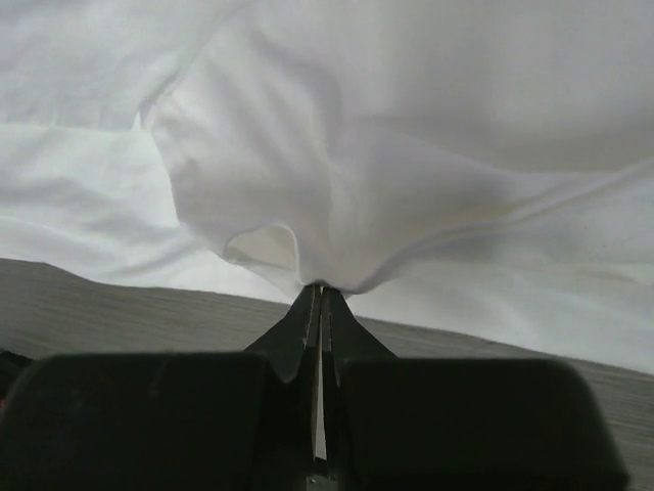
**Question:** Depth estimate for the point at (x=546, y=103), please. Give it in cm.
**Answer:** Around 11.7 centimeters.

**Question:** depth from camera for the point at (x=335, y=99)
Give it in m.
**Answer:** Around 0.138 meters.

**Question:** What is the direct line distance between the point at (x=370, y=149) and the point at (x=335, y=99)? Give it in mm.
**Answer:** Around 21 millimeters.

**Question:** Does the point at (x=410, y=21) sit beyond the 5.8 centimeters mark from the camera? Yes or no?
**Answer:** Yes.

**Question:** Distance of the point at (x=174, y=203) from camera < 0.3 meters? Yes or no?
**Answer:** Yes.

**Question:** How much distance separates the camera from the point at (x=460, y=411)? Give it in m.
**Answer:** Around 0.032 meters.

